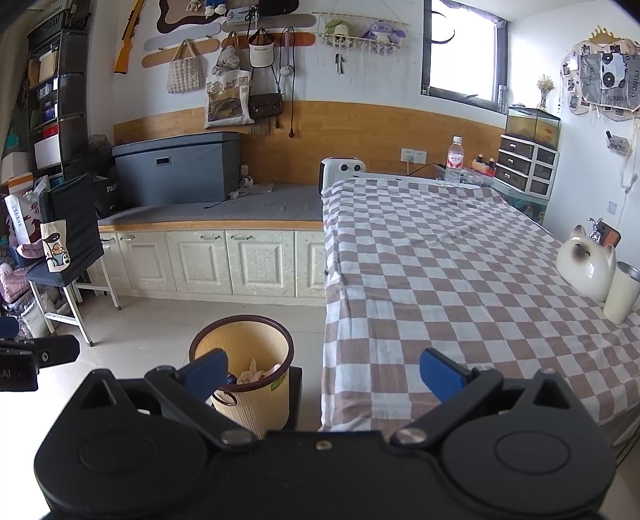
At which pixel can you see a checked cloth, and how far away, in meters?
[440, 260], 0.537 meters

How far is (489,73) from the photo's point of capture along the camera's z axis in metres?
1.494

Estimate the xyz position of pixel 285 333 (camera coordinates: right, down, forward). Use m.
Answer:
(-0.096, 0.131, 0.693)

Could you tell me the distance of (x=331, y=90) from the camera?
5.027 feet

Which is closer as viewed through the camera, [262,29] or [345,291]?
[345,291]

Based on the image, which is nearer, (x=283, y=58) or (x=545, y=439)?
(x=545, y=439)

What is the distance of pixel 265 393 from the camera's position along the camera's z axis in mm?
594

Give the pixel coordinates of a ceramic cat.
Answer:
(586, 262)

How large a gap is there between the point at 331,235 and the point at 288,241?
81.5 cm

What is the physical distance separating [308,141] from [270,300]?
0.982m

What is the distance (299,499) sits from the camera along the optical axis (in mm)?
40

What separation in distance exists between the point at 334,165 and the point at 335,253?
100.1cm

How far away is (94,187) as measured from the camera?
1207mm

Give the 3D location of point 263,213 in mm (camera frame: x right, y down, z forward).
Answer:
(-300, -309, 1373)

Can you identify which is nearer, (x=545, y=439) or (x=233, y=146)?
(x=545, y=439)

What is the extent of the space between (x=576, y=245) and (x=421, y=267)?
1.226 feet

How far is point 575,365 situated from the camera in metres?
0.288

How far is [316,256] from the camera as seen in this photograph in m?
1.463

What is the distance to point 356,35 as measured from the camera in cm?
131.9
